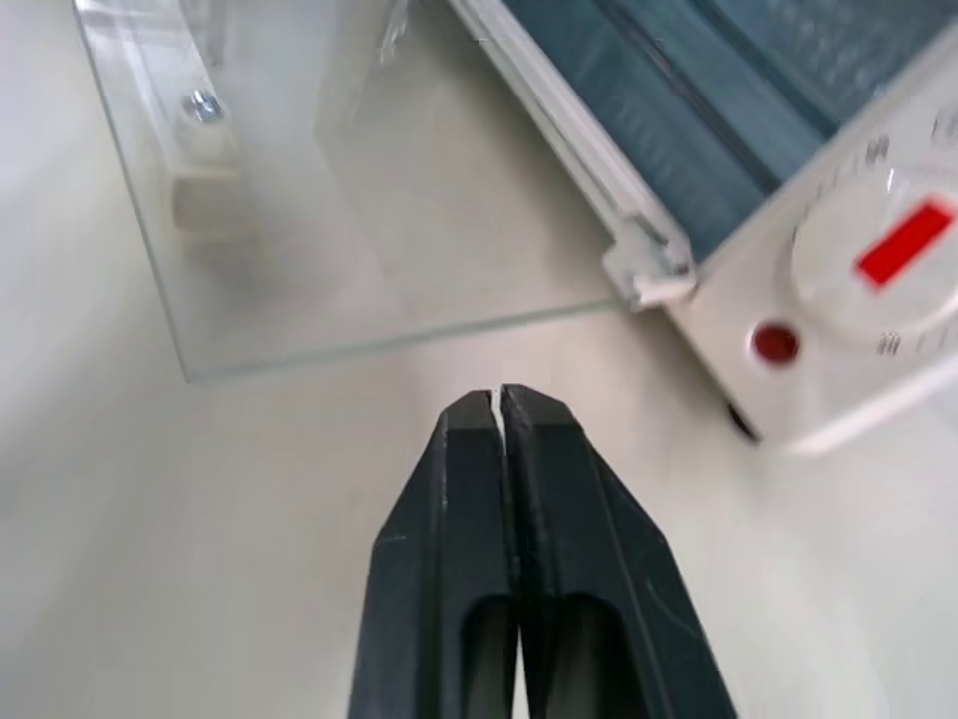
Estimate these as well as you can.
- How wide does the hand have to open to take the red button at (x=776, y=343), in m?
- approximately 0.013 m
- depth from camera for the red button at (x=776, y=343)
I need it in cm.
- approximately 17.4 cm
